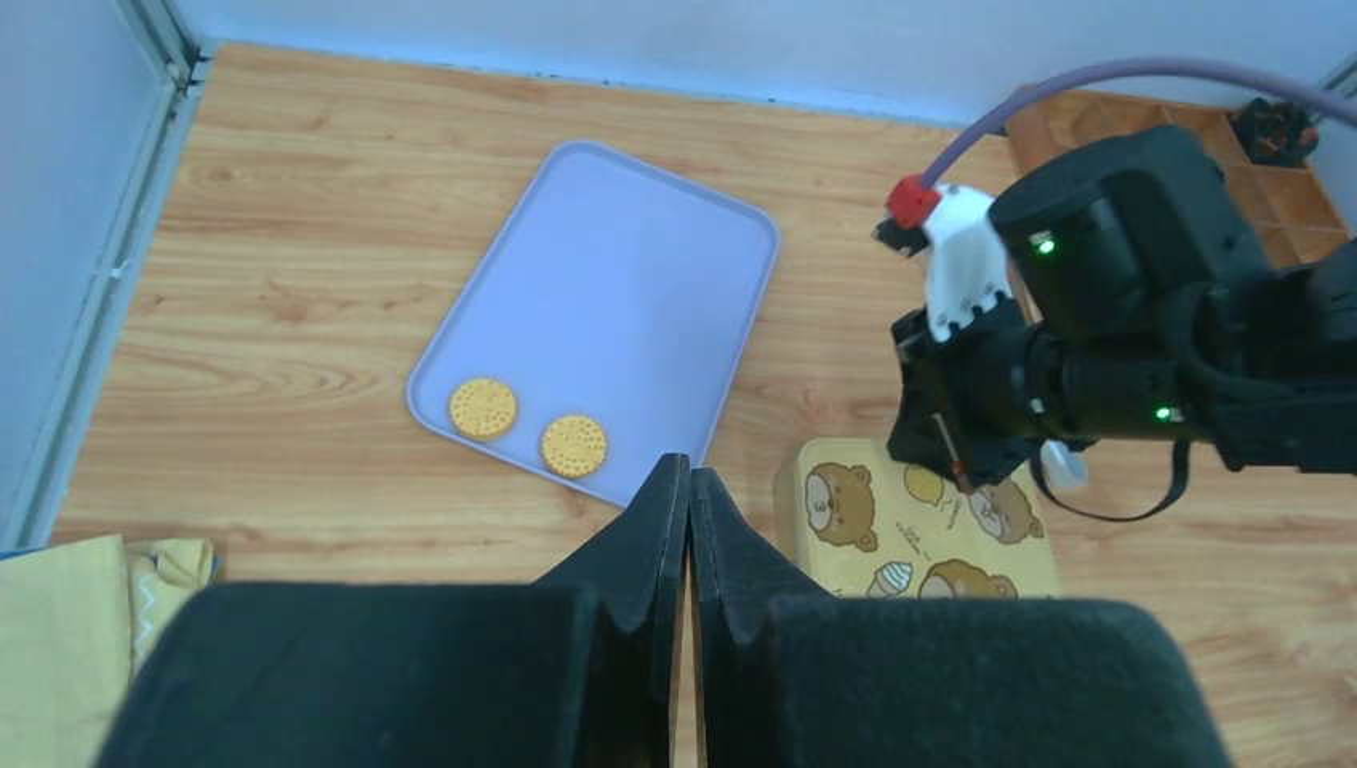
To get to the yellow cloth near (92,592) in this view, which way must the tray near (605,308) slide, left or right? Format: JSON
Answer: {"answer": "left"}
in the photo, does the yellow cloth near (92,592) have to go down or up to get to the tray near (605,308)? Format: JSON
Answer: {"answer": "up"}
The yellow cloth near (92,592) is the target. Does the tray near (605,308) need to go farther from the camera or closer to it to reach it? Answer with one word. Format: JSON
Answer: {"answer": "closer"}
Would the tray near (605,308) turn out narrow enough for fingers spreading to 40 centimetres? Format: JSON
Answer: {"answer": true}
